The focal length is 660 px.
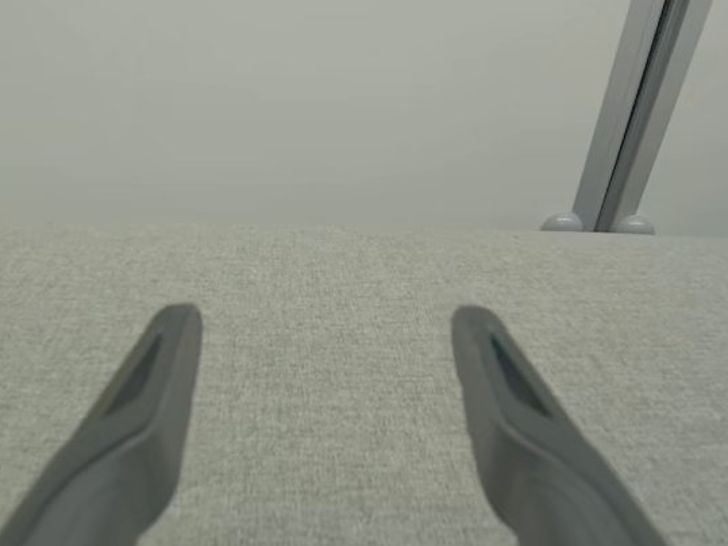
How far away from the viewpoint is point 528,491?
0.08 metres

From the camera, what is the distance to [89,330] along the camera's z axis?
212 millimetres

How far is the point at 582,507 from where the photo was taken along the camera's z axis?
0.07 metres

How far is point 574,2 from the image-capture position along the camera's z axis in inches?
20.92

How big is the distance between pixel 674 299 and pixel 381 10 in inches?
14.10

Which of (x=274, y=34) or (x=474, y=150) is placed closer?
(x=274, y=34)

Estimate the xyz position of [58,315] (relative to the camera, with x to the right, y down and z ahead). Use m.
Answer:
(-0.102, 0.014, 0.218)

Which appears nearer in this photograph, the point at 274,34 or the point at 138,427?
the point at 138,427

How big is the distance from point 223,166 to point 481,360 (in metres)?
0.52

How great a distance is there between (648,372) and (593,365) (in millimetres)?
17

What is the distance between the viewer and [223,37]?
0.52 m

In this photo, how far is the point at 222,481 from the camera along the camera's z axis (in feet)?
0.53

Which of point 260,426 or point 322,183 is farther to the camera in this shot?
point 322,183

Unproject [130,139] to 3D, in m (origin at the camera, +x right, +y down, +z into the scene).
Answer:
(-0.199, -0.113, 0.561)

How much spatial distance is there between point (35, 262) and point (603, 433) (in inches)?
8.28

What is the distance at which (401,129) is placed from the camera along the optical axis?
574 millimetres

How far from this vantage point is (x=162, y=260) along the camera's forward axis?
0.855ft

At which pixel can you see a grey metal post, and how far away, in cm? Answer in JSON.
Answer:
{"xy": [659, 41], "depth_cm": 57.0}
